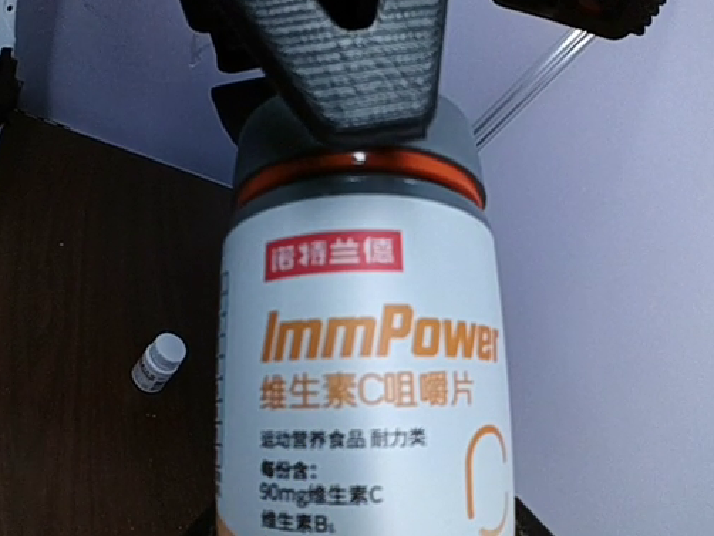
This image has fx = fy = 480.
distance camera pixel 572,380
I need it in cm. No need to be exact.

66 cm.

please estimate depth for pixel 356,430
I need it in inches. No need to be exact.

2 in.

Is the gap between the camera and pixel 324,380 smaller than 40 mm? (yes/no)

No.

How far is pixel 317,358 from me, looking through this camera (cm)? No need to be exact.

6 cm.

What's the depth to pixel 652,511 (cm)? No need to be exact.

52 cm.

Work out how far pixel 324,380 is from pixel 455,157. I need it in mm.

42 mm.

